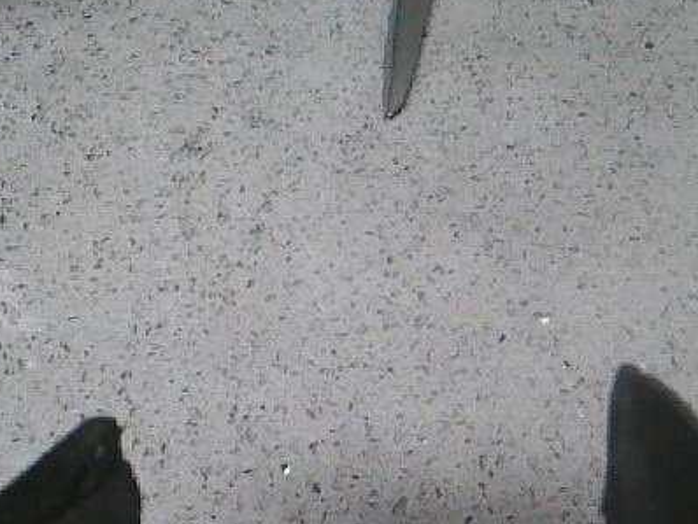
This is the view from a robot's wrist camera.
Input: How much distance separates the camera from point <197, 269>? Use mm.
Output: Approximately 255 mm
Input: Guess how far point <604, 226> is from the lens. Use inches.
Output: Approximately 10.9 in
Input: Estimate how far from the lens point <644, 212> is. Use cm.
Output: Approximately 28.1 cm
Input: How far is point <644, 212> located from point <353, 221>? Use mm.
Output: Approximately 96 mm
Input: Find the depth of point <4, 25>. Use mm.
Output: Approximately 284 mm
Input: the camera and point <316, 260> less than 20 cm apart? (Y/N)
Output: N
